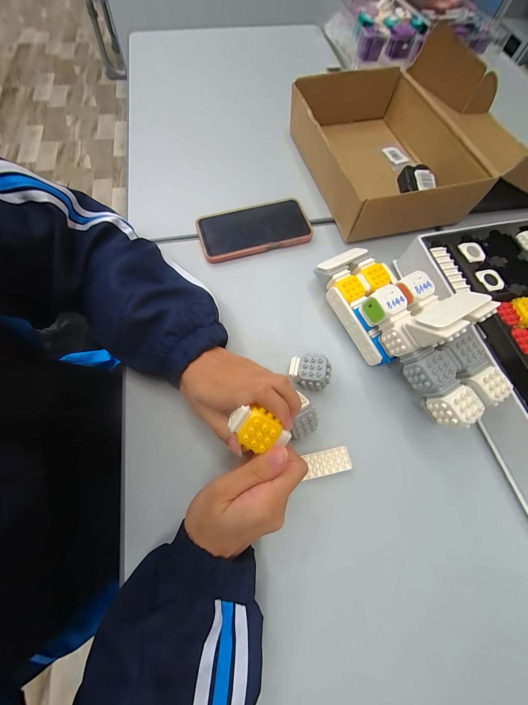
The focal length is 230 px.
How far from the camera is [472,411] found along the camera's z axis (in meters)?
0.217

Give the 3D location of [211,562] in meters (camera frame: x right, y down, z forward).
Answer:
(-0.040, 0.159, 0.179)

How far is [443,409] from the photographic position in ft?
0.742

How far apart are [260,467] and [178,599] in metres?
0.105

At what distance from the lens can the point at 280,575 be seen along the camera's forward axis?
22.3 centimetres

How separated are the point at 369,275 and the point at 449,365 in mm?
136

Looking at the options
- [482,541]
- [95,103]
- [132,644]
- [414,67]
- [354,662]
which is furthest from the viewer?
[95,103]

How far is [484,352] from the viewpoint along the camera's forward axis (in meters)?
0.237

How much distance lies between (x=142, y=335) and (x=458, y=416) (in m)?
0.320

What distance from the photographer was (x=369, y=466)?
0.259 meters

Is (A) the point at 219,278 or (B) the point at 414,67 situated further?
(B) the point at 414,67

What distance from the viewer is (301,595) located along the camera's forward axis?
22.0 cm

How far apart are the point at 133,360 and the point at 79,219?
184 millimetres

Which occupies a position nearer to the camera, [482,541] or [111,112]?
[482,541]

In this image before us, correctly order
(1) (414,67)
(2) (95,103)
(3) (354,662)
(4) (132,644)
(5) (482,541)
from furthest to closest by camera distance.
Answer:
(2) (95,103), (1) (414,67), (5) (482,541), (3) (354,662), (4) (132,644)

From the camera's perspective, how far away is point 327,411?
0.277 meters

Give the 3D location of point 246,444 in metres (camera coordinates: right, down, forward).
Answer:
(-0.014, 0.075, 0.193)

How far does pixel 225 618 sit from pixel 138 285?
0.306 meters

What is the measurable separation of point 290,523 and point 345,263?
0.300 meters

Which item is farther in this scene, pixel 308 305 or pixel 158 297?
pixel 308 305

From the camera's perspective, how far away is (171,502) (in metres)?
0.246

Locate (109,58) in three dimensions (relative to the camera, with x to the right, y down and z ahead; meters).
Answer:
(-0.991, -1.884, 1.507)

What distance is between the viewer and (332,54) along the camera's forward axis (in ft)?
1.855
